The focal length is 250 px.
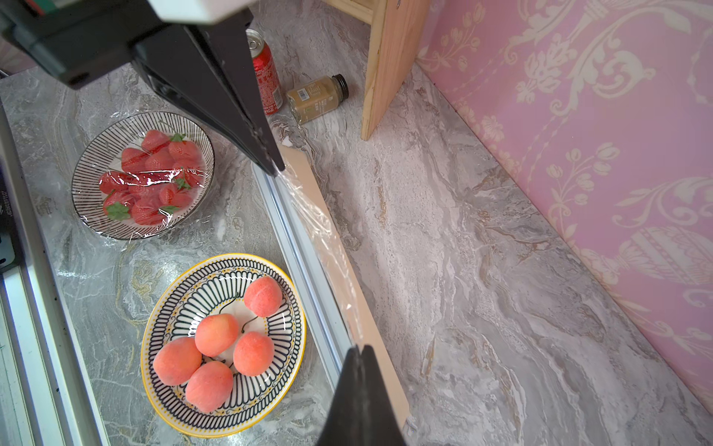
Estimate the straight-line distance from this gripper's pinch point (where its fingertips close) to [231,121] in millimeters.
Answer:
120

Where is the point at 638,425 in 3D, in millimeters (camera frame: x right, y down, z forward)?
(404, 277, 359)

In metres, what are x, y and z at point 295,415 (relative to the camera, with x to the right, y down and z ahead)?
(-0.084, 0.249, 0.339)

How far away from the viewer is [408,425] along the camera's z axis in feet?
1.12

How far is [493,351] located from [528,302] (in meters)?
0.10

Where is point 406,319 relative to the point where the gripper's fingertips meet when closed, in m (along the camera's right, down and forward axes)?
(0.074, 0.093, 0.286)

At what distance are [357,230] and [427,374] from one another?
8.83 inches

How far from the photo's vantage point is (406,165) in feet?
1.50

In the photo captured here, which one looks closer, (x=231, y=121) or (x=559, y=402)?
(x=231, y=121)

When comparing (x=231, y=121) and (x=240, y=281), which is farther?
(x=240, y=281)

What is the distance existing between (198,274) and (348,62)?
0.46m

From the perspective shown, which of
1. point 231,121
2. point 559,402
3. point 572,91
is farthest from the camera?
point 559,402

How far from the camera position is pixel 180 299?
35.1 cm

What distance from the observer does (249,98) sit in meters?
0.13

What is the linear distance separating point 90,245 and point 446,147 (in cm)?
61.0

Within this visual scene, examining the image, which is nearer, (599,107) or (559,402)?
(599,107)

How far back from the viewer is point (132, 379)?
0.34 metres

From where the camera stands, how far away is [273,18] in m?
0.54

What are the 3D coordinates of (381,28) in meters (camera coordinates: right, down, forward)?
(0.027, -0.191, 0.270)

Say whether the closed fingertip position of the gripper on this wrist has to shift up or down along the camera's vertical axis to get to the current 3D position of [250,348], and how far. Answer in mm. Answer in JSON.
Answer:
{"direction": "down", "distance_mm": 99}

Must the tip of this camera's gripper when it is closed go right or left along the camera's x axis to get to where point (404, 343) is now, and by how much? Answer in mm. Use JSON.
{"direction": "right", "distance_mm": 70}

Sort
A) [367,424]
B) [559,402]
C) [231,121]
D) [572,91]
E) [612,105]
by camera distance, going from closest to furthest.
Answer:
[367,424] → [231,121] → [612,105] → [572,91] → [559,402]

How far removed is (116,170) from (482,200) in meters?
0.59

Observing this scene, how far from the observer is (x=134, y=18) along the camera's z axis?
0.298 feet

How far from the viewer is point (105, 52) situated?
0.293ft

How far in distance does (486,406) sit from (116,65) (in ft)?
1.59

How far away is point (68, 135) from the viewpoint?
1.418 feet
